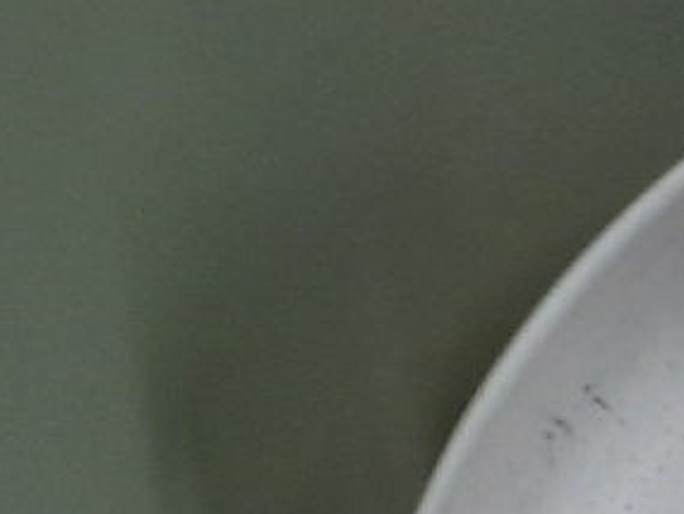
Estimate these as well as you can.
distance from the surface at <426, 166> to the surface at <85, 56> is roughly 52mm
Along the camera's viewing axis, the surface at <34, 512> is 164mm out.
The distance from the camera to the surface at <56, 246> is 161mm.
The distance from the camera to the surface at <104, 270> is 162mm.
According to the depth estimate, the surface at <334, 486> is 171mm from the camera.
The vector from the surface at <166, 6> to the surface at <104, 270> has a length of 39mm.
